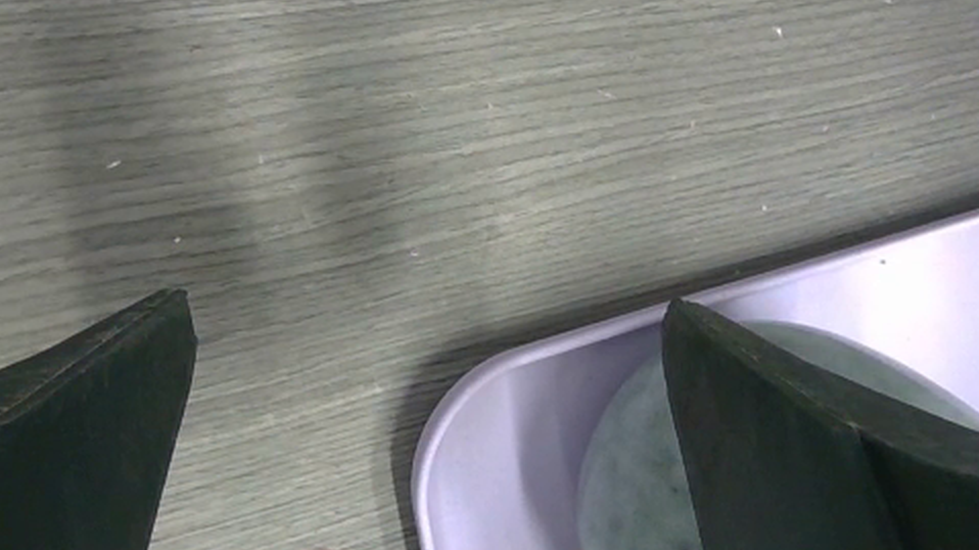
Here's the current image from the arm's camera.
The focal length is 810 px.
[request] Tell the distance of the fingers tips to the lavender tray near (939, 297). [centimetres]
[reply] 21.3 centimeters
